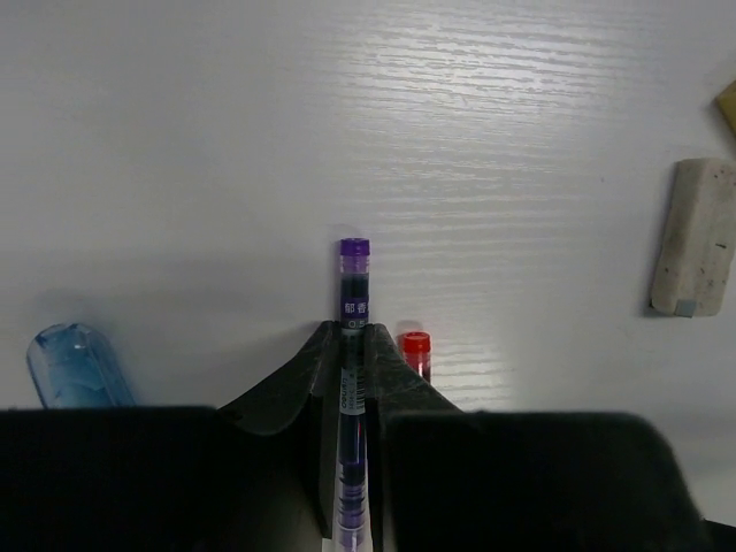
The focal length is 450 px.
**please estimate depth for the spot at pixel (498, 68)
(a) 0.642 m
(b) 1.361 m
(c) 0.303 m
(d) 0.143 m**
d

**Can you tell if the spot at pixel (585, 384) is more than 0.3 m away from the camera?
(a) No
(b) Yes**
a

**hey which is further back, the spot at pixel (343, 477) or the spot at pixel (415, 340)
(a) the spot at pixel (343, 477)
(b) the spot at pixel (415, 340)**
b

